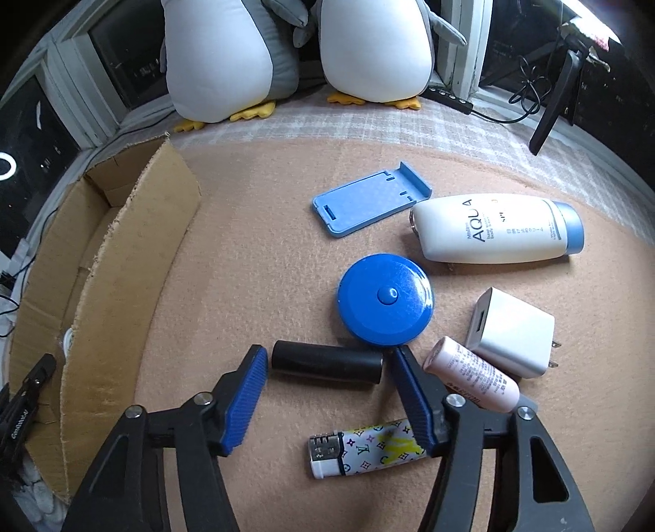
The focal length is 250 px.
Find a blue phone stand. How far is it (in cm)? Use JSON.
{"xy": [371, 205], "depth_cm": 15.7}
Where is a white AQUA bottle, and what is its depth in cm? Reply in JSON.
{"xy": [495, 229], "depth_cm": 11.8}
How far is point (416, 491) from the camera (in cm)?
9.1
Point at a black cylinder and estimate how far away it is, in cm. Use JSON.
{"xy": [326, 361], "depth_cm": 11.1}
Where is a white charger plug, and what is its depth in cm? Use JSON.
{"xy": [511, 337], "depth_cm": 9.7}
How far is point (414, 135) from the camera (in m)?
0.197
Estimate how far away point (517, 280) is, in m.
0.130
